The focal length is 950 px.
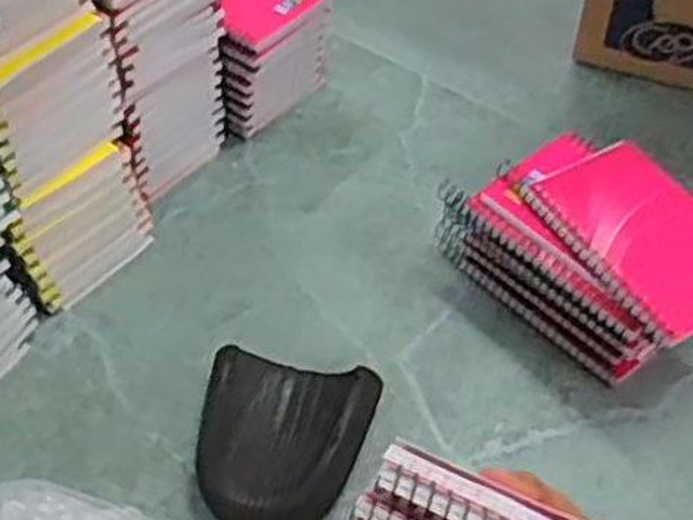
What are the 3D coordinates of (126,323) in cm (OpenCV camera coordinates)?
(-14.3, 4.1, 61.7)

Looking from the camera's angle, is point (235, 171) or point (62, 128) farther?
point (235, 171)

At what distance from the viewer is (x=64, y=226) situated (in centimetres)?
59.3

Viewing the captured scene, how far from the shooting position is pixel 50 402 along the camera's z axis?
1.914ft

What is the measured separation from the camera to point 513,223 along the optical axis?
0.575 m

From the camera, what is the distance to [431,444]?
1.875 ft

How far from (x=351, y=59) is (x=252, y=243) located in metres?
0.223

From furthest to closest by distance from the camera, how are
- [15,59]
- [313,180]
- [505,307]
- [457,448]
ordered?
[313,180] → [505,307] → [457,448] → [15,59]

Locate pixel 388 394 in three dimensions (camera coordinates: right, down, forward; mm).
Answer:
(26, 83, 590)

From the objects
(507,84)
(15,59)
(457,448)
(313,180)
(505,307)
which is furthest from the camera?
(507,84)

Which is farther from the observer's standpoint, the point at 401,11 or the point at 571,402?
the point at 401,11

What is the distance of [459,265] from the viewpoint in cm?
65.0

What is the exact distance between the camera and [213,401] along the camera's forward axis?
0.545 m

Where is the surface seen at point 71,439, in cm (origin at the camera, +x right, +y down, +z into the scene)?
(-16.4, 10.7, 56.8)

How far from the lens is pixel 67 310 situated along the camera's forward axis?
2.061 ft

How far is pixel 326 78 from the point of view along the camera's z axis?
78.5 cm

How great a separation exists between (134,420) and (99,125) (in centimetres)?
18.2

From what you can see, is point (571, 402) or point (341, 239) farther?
point (341, 239)

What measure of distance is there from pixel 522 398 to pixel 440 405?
0.051m

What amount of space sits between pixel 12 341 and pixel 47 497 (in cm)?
19.1

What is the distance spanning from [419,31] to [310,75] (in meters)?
0.134

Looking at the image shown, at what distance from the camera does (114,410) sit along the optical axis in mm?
580

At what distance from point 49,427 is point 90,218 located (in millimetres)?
133
